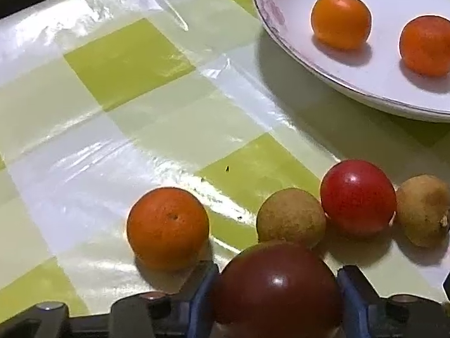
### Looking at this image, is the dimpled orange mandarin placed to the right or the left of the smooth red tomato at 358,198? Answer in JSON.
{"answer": "left"}

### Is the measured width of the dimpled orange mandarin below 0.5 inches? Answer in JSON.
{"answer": false}

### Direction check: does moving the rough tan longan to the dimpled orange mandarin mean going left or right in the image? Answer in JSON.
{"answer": "left"}

